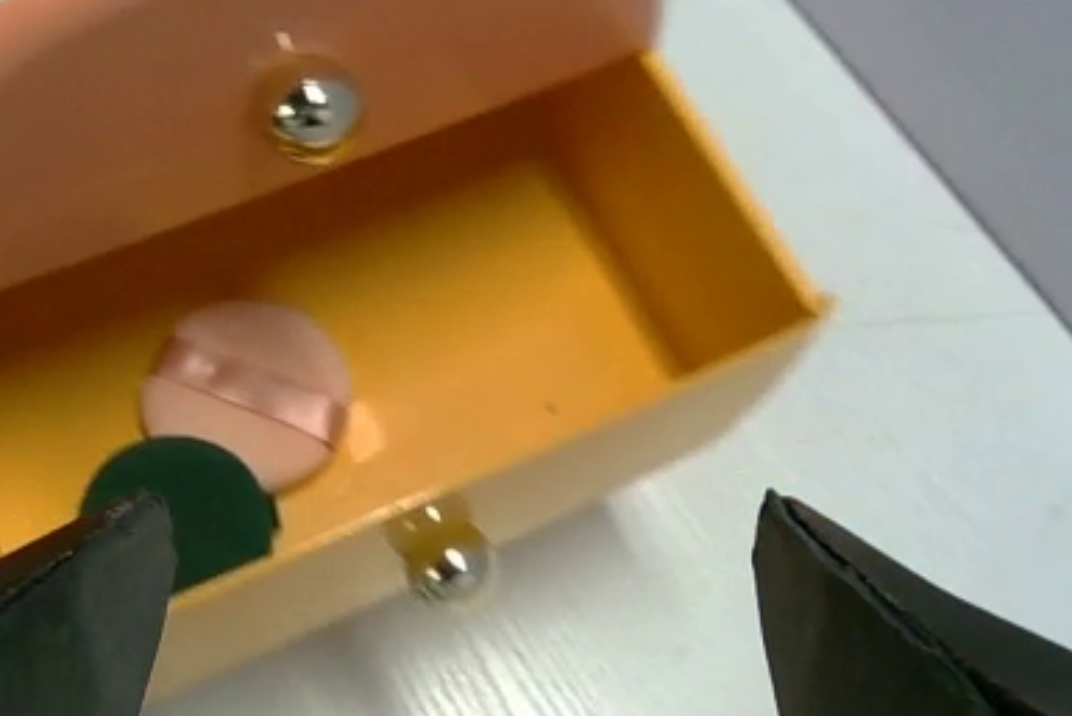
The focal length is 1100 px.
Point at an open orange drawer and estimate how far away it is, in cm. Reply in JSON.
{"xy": [675, 288], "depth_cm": 33.2}
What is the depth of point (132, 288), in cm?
33.0
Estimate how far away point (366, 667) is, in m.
0.394
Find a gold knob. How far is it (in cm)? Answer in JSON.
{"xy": [444, 553], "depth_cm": 27.1}
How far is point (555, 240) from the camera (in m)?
0.358
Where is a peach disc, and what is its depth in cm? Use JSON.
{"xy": [251, 385], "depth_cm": 31.2}
